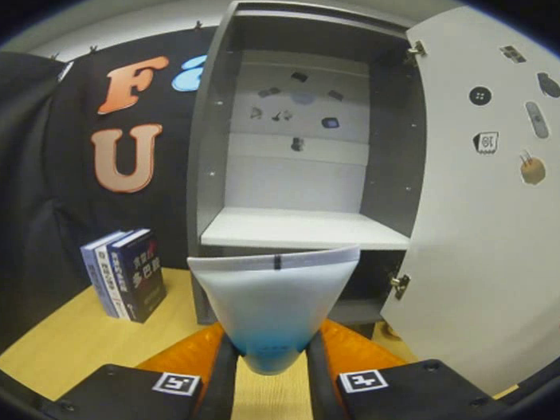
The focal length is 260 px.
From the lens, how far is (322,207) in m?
0.709

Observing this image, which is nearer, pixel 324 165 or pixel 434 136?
pixel 434 136

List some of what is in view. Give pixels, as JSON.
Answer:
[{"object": "cabinet door", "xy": [512, 196]}, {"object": "shelf", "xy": [306, 229]}, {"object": "wooden tabletop", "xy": [74, 339]}]

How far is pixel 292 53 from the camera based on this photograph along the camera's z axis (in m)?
0.579

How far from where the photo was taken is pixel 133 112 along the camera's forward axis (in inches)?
30.83

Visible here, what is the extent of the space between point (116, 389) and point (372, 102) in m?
0.744

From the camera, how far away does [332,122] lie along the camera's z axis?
0.646 m

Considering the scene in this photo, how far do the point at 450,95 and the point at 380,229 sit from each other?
1.116 ft

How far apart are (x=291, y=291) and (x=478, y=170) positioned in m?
0.332

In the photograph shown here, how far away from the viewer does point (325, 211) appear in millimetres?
704

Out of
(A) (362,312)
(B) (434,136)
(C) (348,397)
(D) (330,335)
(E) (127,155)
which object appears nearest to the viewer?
(C) (348,397)

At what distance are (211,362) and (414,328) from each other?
1.384 feet

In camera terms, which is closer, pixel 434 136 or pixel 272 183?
pixel 434 136

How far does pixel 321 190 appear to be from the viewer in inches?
27.35

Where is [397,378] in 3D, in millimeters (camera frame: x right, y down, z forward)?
(39, 61, 61)

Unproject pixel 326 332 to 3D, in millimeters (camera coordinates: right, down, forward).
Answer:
(24, 68, 113)

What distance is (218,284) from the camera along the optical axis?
0.079 m

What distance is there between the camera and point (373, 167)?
2.063ft
